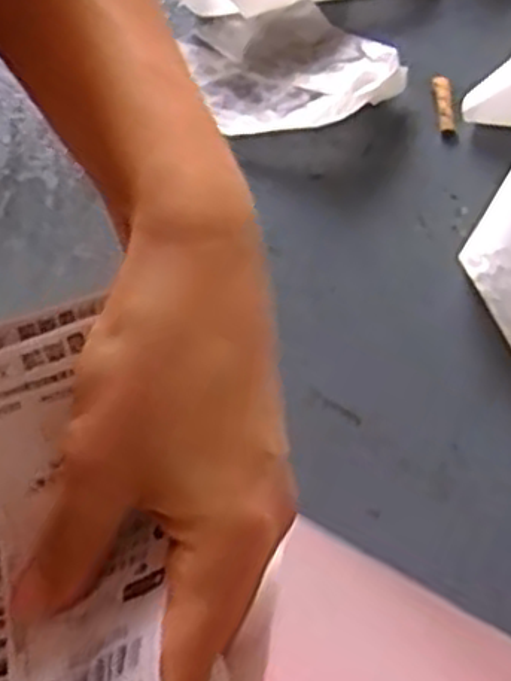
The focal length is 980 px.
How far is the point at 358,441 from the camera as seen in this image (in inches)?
21.94

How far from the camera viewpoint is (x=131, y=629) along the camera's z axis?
0.918 ft

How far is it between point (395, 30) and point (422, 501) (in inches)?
13.67

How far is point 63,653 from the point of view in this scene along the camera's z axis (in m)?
0.301

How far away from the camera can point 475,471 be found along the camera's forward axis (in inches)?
21.44

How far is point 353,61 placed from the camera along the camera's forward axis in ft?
2.209

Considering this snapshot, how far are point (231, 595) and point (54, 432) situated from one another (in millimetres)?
73

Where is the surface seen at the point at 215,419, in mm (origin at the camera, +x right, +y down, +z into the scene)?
(-10, 20, 266)

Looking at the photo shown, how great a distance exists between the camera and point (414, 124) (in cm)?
66.2

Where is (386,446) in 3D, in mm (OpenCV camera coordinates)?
(73, 56, 555)

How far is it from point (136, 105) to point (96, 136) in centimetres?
1.9

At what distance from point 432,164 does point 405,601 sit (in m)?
0.355

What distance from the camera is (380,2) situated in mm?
718

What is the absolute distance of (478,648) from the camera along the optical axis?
38.2 cm

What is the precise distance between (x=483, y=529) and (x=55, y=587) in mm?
298

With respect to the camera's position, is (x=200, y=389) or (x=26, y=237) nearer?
(x=200, y=389)

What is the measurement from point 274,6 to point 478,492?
0.363 metres

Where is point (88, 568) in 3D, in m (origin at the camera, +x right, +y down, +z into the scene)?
(-0.046, 0.061, 0.290)

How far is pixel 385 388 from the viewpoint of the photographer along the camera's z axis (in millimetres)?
568
